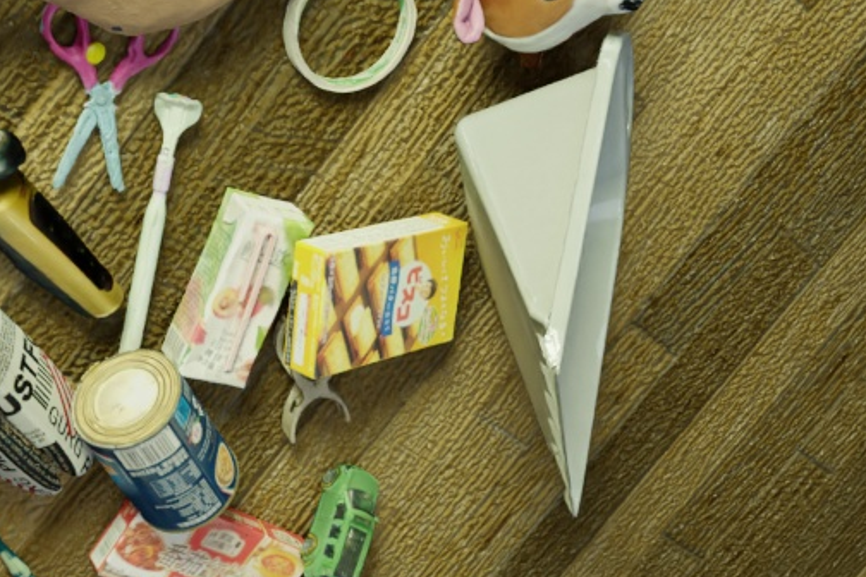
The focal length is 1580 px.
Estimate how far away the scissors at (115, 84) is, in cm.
93.9
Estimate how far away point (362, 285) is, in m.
1.02
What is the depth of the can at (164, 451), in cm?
101.8
